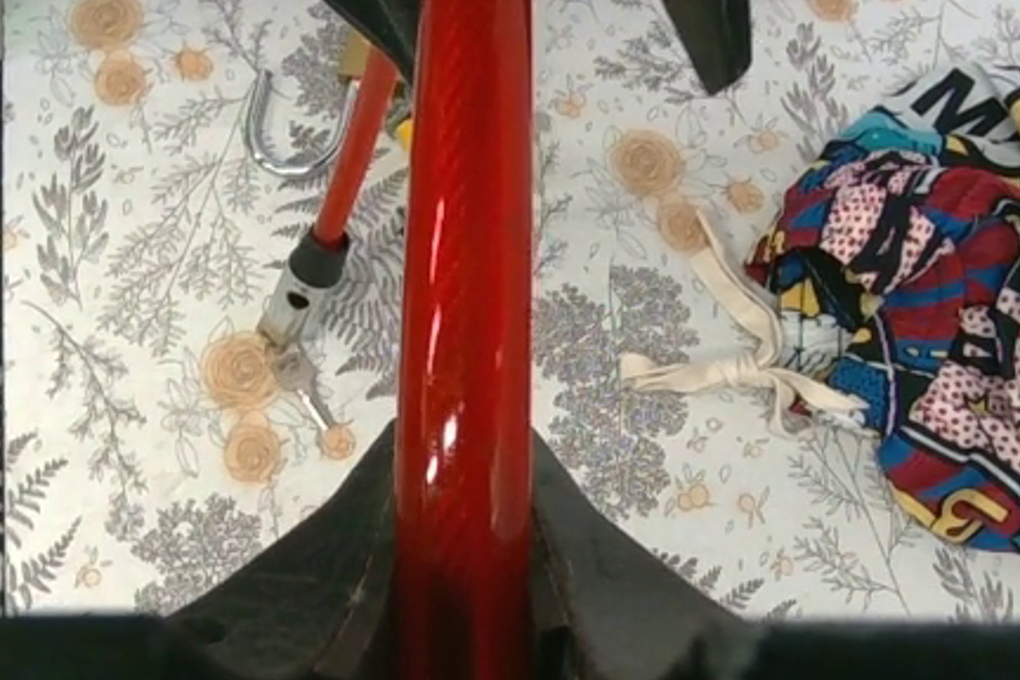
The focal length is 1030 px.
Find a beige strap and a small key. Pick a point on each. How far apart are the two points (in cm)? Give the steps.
Beige strap: at (756, 371), depth ≈ 49.7 cm
Small key: at (296, 371), depth ≈ 49.8 cm
Gap in the image plane ≈ 22.4 cm
Depth gap = 49.8 - 49.7 = 0.1 cm
Straight-line distance = √(gap in the image plane² + depth gap²) = √(22.4² + 0.1²) = 22.4 cm
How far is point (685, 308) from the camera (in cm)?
52.4
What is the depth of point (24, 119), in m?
0.530
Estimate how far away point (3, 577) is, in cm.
45.8
